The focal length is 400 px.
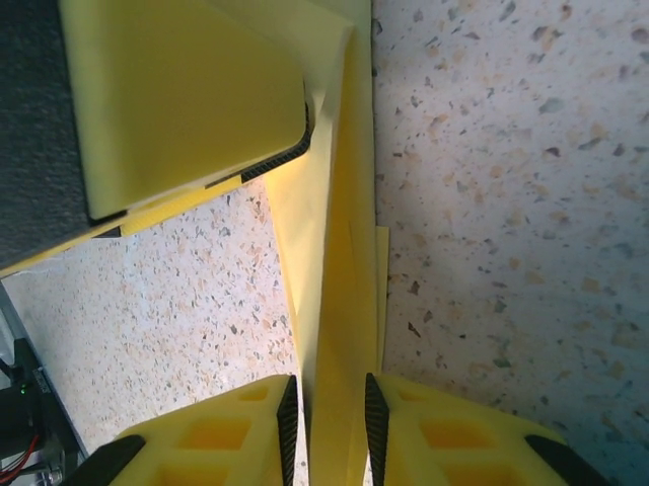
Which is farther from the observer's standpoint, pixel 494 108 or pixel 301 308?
pixel 301 308

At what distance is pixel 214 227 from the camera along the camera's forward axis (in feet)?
0.499

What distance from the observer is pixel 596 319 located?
69 millimetres

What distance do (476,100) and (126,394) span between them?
24.7 cm

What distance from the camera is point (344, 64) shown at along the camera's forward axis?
9.2cm

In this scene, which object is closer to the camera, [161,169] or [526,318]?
[161,169]

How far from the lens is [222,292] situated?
15.2 centimetres

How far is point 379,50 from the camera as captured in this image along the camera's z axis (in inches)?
3.74

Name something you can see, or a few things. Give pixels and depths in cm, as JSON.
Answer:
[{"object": "paper", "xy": [345, 273], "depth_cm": 9.8}]

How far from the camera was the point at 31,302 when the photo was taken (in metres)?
0.411

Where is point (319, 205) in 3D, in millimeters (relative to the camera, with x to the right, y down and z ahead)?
(-2, -11, 102)

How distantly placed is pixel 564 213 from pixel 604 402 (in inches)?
1.35

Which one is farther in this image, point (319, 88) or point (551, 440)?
point (319, 88)

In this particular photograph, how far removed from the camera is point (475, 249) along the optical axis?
3.27 inches

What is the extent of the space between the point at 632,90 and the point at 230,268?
123 millimetres

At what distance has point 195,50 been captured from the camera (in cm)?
5.6

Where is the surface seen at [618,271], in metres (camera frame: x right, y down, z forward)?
(0.049, 0.004, 0.066)

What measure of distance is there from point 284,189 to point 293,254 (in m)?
0.019
